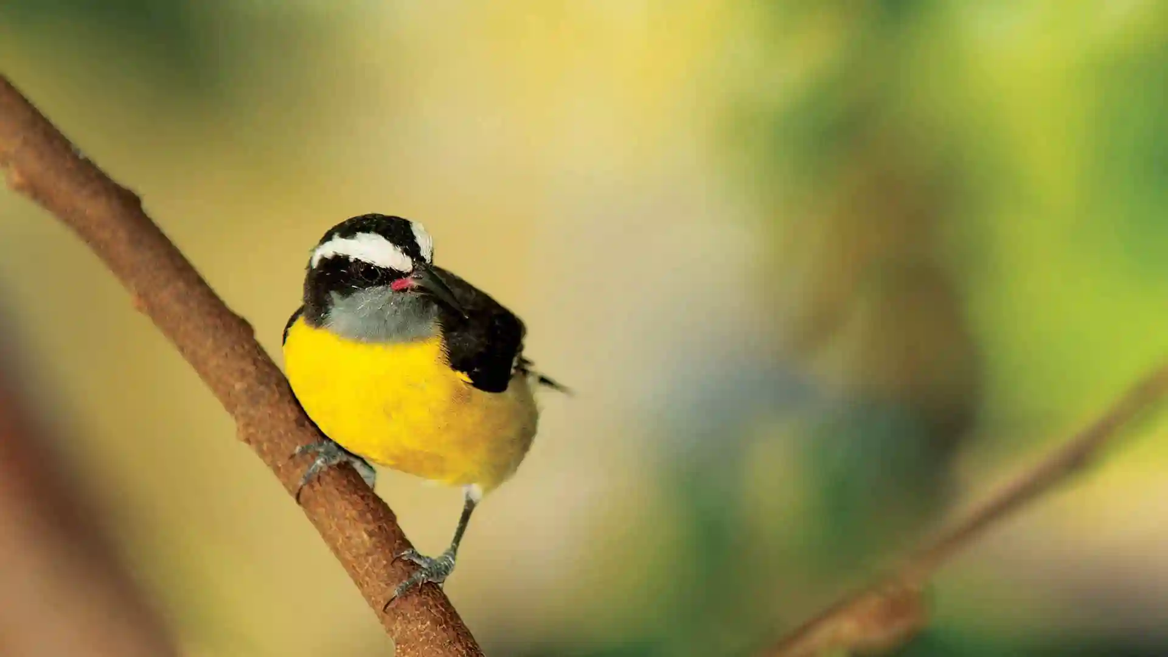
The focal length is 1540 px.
Input: Please check if the bird located at (409, 372)'s width goes beyond 8.3 centimetres. Answer yes or no.
Output: no
Input: In this picture, how far from the camera is the bird located at (409, 372)? Tell me briefly.
Output: The bird located at (409, 372) appears at a camera distance of 29.4 centimetres.
